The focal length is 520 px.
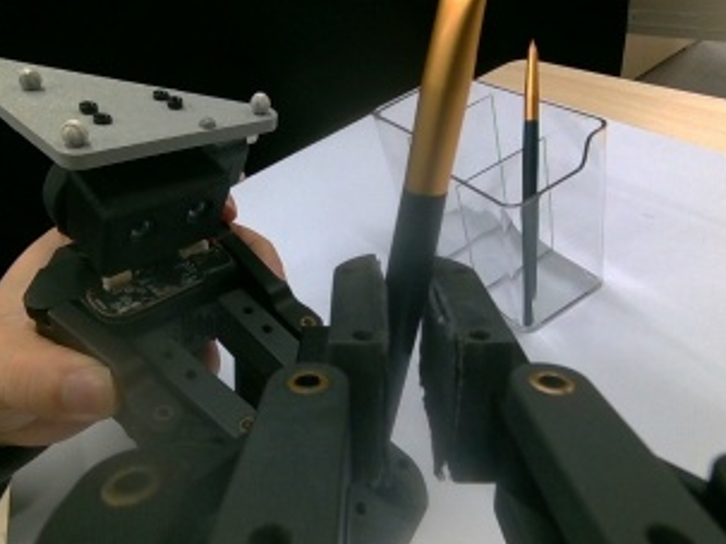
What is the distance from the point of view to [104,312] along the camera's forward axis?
0.156 meters

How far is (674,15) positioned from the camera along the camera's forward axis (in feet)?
4.420

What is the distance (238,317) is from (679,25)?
1602mm

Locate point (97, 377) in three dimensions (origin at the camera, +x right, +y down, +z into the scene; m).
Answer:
(-0.074, 0.029, 0.144)

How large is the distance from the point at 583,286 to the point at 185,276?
0.214m

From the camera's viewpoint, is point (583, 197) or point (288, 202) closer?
point (583, 197)

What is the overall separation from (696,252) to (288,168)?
35.8cm

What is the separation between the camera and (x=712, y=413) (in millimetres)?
226

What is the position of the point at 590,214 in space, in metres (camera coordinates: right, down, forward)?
(0.112, -0.028, 0.258)

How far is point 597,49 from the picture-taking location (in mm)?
1255

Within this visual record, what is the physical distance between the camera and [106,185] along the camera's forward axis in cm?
15.2

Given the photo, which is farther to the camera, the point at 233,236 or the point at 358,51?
the point at 358,51

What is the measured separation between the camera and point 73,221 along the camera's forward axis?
160mm

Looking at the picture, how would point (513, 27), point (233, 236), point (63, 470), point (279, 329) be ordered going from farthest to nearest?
point (513, 27) → point (63, 470) → point (233, 236) → point (279, 329)

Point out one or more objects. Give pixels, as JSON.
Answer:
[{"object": "slim brush", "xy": [420, 209]}]

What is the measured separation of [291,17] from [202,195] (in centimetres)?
76.6

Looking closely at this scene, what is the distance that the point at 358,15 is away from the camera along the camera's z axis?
883mm

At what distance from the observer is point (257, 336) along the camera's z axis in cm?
17.2
